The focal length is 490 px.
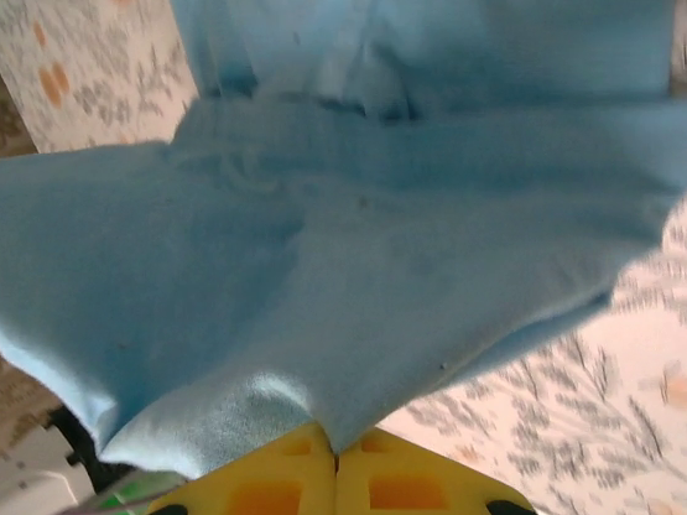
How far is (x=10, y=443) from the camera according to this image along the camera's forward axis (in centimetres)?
67.7

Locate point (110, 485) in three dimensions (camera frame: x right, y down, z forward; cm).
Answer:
(-21.5, 21.1, 43.4)

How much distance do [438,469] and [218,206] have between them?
0.537ft

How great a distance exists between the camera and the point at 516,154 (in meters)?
0.168

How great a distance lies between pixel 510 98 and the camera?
6.58 inches

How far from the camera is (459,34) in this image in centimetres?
16.7

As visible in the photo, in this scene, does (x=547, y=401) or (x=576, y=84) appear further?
(x=547, y=401)

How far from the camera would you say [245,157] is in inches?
9.27

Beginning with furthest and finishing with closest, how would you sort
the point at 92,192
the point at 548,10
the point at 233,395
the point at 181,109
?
the point at 181,109 → the point at 92,192 → the point at 548,10 → the point at 233,395

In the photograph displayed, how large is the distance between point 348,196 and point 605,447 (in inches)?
6.22

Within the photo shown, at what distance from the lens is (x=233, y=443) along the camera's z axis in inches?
4.27

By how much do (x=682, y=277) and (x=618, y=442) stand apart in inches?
3.40

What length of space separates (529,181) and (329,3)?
0.107 meters

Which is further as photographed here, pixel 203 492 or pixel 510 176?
pixel 510 176

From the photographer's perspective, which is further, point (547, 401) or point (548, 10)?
point (547, 401)

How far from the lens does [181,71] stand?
0.301 metres

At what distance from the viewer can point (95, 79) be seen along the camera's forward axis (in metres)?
0.387

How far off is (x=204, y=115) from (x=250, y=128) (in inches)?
1.61

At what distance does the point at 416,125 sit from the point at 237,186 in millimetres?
86

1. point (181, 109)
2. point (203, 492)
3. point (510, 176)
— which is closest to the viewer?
point (203, 492)

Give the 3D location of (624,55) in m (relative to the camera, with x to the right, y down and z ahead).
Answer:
(0.081, -0.059, 0.141)

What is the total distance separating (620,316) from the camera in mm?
182

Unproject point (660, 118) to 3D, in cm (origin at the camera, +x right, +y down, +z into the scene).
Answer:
(9.1, -4.0, 14.1)
